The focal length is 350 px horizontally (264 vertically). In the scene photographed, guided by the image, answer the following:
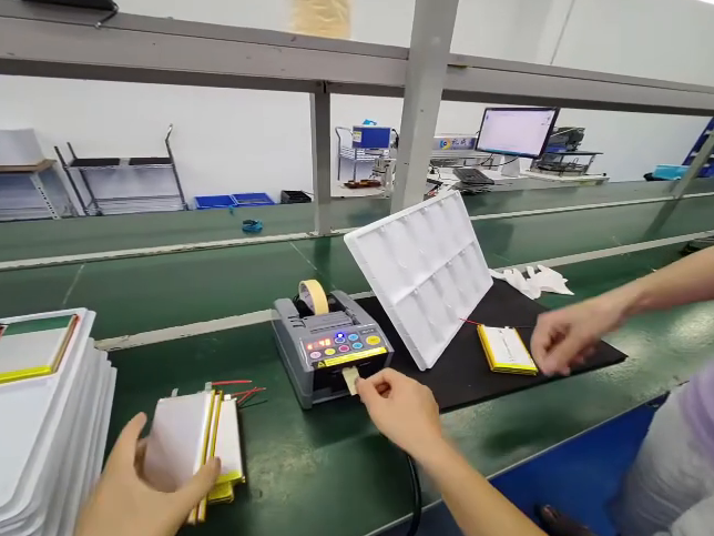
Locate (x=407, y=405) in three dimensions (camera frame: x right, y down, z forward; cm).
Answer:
(5.0, 18.0, 34.6)

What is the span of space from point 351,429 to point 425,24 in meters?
0.710

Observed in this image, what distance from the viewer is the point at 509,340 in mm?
591

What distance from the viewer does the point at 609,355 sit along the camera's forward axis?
23.17 inches

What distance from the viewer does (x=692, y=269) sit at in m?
0.414

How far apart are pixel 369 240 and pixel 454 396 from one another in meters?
0.319

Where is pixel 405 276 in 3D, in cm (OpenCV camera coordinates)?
(7.3, 1.7, 53.0)

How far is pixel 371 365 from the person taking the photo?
0.425m

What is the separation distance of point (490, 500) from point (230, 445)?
0.265 meters

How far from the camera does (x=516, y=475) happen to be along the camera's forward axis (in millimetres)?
964

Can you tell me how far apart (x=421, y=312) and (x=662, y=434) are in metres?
0.349

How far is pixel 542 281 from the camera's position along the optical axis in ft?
2.765

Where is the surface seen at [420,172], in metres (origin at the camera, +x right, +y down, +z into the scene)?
(0.105, -0.209, 0.574)

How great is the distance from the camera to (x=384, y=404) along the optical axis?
35.0 cm

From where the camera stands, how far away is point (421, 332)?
0.529 meters

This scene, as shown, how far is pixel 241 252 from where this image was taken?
89.8 cm
